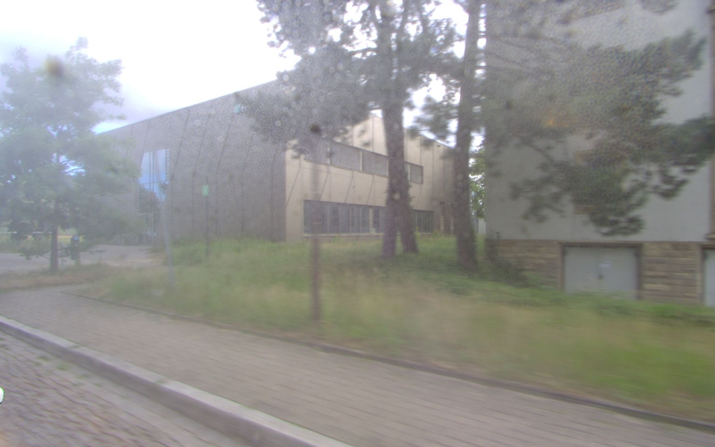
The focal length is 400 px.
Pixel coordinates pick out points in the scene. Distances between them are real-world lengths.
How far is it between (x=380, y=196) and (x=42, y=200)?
23479 mm

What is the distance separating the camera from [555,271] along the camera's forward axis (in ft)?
50.7

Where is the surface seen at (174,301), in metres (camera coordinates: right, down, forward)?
(-3.31, 1.35, 7.32)

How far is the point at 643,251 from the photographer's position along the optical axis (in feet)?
45.9

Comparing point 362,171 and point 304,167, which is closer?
point 304,167

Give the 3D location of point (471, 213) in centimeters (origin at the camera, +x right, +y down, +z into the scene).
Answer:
(390, -32, 1380)

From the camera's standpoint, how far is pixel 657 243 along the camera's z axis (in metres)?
13.6

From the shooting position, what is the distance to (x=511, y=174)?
54.0ft

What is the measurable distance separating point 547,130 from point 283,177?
17.8 m

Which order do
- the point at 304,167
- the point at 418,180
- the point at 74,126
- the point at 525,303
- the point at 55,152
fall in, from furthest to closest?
1. the point at 418,180
2. the point at 304,167
3. the point at 74,126
4. the point at 55,152
5. the point at 525,303

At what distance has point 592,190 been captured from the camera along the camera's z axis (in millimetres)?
8116

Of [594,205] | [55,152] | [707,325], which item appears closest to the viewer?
[707,325]

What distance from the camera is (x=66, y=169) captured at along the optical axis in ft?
40.4

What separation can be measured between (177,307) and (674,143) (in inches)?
435

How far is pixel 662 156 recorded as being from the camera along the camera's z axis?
8684 millimetres

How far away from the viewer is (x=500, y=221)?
16.7 meters

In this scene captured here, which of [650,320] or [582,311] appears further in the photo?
[650,320]

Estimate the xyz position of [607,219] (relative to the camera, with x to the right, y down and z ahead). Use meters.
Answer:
(5.75, -0.09, 9.26)

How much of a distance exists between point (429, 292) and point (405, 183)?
29.2 ft

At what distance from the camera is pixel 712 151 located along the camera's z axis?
8869 mm

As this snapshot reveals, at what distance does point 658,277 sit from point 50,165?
61.8 ft

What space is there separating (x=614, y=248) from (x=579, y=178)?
26.6 ft

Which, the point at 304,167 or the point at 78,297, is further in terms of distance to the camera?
the point at 304,167
